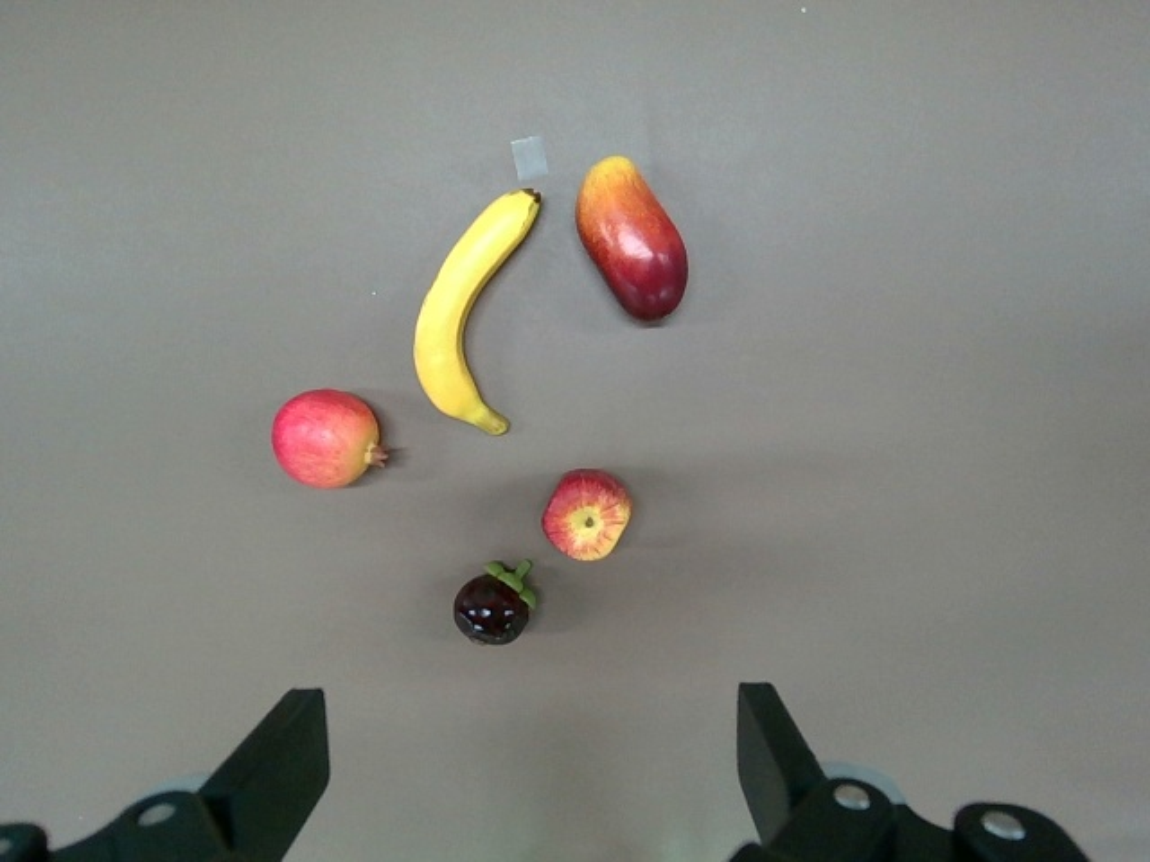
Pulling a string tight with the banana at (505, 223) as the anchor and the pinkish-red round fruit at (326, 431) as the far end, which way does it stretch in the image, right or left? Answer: Left.
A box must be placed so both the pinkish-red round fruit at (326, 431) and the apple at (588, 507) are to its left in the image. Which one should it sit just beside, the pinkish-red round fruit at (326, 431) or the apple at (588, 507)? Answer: The apple.
